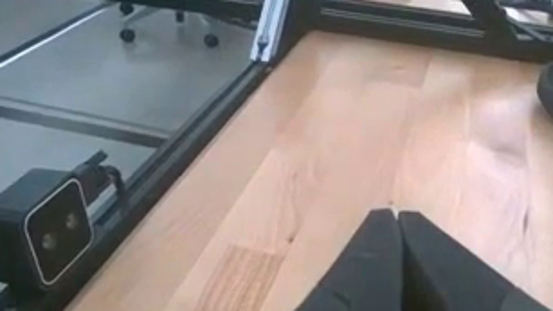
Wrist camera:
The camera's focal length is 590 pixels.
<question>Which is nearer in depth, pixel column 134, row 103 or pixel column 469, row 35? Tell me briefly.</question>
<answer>Going with pixel column 469, row 35.</answer>
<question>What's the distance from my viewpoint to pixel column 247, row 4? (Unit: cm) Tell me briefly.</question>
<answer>Roughly 68.5 cm.</answer>
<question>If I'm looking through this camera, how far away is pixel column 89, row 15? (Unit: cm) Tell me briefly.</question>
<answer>316.4 cm or so.</answer>
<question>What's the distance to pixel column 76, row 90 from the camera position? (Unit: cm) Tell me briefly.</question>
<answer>240.8 cm or so.</answer>
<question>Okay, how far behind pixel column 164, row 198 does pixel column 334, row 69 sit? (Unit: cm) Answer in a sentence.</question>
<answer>Depth difference is 18.5 cm.</answer>
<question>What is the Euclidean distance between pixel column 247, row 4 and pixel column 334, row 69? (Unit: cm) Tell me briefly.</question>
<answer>Approximately 16.7 cm.</answer>
